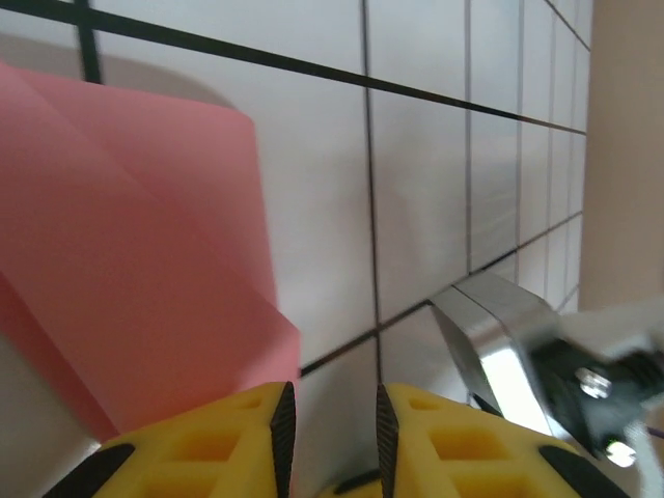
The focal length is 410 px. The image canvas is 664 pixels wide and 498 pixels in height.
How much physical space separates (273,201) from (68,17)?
0.064 metres

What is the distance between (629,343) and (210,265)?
0.345 feet

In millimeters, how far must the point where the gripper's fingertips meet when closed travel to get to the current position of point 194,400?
37

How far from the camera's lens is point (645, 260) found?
22.27 inches

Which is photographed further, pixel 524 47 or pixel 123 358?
pixel 524 47

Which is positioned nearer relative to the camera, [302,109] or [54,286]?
[54,286]

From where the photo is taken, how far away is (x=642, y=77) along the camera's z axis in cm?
53.2

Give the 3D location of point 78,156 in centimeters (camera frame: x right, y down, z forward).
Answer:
(-5.0, -1.9, 8.0)

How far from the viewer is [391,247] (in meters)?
0.179

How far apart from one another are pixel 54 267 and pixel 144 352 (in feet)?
0.087

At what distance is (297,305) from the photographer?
0.446 ft

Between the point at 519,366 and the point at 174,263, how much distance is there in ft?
0.296

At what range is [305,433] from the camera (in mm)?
144

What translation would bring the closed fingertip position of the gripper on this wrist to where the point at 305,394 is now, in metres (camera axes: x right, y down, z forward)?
(-0.010, 0.016, 0.049)

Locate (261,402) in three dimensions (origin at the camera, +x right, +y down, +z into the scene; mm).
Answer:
(-13, 29, 80)

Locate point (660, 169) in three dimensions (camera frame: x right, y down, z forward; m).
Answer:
(0.439, -0.109, 0.539)

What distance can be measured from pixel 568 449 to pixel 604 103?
0.641 m

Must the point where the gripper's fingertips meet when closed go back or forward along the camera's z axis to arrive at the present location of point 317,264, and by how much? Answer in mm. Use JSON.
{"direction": "forward", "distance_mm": 49}

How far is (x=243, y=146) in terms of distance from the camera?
114 millimetres

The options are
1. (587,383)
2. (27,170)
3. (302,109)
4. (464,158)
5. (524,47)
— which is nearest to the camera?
(27,170)

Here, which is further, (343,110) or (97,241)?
(343,110)

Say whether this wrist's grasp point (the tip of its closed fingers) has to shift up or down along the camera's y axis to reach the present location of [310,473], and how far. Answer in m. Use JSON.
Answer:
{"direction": "down", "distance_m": 0.046}

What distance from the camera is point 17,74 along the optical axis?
7.4cm

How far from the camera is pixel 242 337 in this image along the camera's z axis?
116 mm

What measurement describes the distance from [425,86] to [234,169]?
120mm

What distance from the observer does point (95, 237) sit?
83 millimetres

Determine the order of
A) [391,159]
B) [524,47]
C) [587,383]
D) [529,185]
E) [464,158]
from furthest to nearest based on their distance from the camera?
1. [529,185]
2. [524,47]
3. [464,158]
4. [391,159]
5. [587,383]
